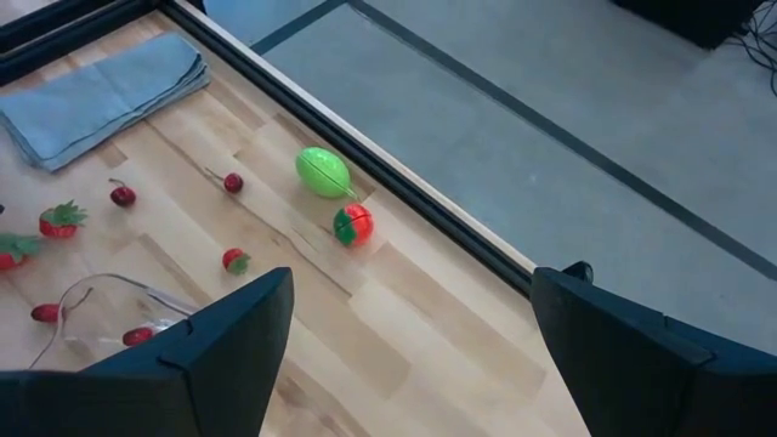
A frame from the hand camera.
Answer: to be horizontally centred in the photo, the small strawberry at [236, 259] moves right.
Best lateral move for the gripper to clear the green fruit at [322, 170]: right.
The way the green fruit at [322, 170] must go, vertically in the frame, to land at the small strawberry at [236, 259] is down.
